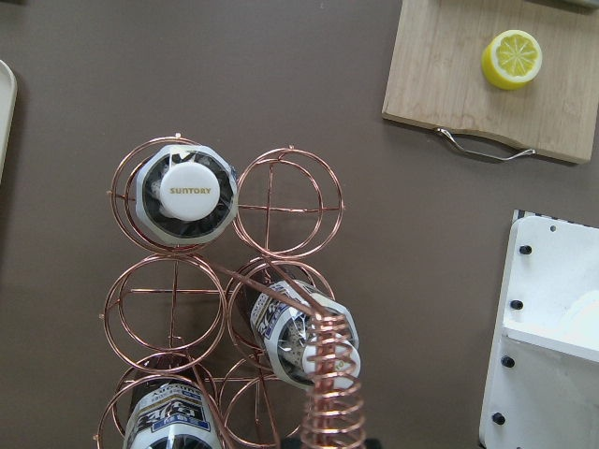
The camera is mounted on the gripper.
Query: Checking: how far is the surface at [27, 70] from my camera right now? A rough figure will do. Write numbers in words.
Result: Eighteen inches.
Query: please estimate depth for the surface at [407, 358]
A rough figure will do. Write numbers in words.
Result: Eighteen inches.
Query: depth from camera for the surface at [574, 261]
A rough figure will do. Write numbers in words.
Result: Eighteen inches.
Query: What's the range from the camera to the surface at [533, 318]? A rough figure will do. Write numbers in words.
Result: Eighteen inches.
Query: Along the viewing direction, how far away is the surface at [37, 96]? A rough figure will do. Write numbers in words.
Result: Eighteen inches.
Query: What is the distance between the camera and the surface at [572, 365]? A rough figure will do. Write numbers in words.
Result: Eighteen inches.
